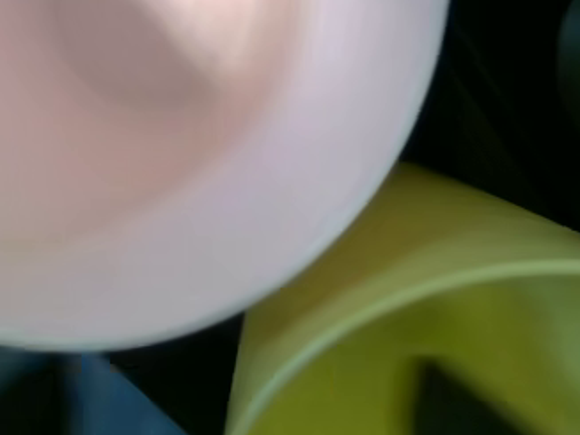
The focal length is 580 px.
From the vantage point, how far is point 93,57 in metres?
0.123

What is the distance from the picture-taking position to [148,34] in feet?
0.414

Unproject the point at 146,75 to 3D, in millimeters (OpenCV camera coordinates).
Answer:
(-33, -32, 128)

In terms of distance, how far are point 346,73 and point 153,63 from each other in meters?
0.077

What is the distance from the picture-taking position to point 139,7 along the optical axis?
0.409 feet

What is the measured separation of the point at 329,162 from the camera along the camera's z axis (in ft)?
0.211

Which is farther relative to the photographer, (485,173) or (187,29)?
(485,173)

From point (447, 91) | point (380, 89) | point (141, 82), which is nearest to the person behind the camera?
point (380, 89)

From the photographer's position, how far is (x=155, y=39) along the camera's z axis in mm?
127

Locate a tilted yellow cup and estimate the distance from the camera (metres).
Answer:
[508, 359], 0.123 metres

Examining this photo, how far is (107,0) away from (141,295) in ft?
0.279

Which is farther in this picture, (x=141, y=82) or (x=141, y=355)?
(x=141, y=355)

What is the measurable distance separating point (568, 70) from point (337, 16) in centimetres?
9.8

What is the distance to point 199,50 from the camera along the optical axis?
0.129 metres

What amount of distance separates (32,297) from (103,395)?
11.3cm

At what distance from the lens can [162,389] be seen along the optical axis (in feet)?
0.544

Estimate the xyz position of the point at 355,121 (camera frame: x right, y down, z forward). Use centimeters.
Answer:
(0.7, -1.0, 6.2)

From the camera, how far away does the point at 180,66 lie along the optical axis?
129mm
